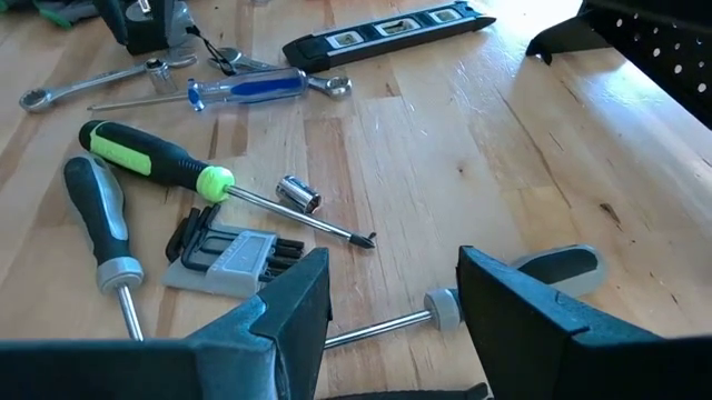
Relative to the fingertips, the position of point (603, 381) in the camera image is lower.
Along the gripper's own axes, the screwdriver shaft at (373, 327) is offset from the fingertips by 0.5 cm to the left, 7.3 cm down and 5.8 cm forward.
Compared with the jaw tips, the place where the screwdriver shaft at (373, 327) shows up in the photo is lower.
